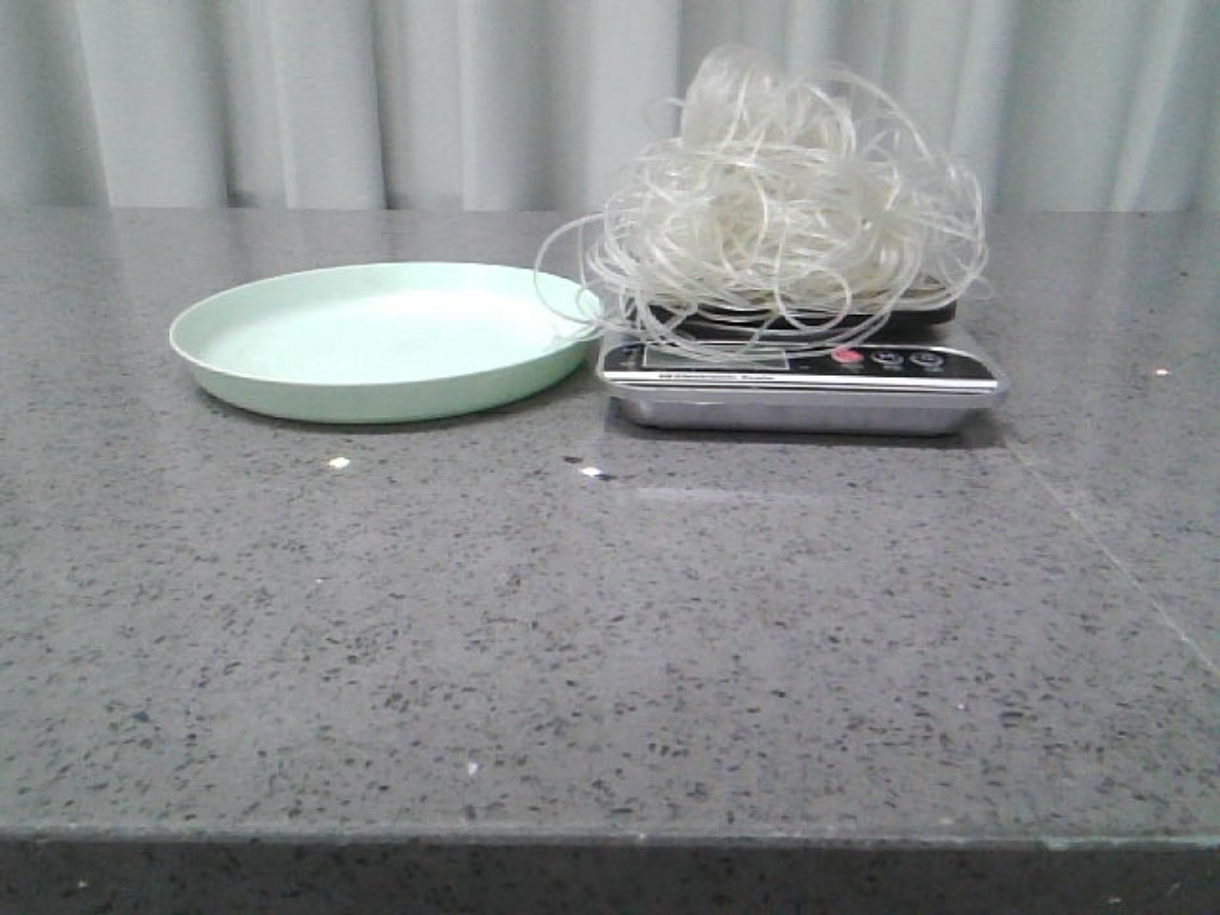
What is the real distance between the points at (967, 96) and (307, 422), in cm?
60.8
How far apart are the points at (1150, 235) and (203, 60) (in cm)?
78.1
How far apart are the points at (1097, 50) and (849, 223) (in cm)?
57.9
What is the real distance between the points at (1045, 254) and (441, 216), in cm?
53.9
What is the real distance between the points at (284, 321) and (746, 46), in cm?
50.4
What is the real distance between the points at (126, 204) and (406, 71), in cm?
25.4
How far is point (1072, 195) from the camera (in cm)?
81.6
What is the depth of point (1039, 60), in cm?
79.1
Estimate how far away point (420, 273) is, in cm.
49.8
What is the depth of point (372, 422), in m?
0.341
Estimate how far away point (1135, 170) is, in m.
0.748
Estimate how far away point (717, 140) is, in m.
0.369
